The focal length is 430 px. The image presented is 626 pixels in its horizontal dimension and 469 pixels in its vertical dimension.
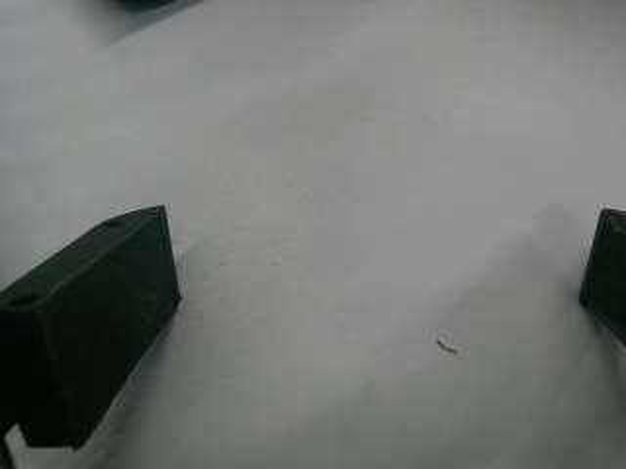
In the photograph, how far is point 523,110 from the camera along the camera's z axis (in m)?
0.115

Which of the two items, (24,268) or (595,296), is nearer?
(595,296)

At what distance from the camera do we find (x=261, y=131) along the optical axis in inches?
4.56

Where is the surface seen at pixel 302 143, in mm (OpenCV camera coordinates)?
(-3, -24, 114)

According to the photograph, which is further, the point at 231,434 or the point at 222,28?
the point at 222,28

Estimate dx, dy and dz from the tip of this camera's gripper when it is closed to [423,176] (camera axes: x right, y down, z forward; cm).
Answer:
(1.4, -1.0, 0.1)

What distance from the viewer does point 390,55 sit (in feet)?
0.410

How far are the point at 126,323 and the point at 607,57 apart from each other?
0.485 ft

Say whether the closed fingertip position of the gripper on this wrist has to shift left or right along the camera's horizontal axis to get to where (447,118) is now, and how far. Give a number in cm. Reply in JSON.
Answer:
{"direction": "right", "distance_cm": 2.2}

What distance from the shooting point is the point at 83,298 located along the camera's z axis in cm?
6.4

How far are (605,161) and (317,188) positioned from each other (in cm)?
7.8

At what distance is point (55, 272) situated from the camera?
0.211 feet

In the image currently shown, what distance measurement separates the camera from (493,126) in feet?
0.371

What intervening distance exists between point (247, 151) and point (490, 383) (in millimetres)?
81

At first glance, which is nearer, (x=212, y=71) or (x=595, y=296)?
(x=595, y=296)

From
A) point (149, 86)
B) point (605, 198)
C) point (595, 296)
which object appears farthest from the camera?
point (149, 86)

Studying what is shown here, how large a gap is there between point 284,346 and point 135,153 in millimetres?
65

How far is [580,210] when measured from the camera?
0.101m

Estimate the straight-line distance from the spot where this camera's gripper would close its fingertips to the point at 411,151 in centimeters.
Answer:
2.1

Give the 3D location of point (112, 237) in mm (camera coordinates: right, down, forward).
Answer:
(-33, 0, 74)

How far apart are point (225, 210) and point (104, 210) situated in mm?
30

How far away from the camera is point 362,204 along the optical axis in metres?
0.105

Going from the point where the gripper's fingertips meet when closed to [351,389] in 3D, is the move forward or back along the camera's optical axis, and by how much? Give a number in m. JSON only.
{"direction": "back", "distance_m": 0.019}

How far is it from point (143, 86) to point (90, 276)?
7.7cm

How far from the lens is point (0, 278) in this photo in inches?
4.05

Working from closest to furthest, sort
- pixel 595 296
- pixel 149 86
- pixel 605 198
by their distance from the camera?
1. pixel 595 296
2. pixel 605 198
3. pixel 149 86

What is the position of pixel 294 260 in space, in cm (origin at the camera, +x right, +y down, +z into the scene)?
(-0.4, 0.6, 10.0)
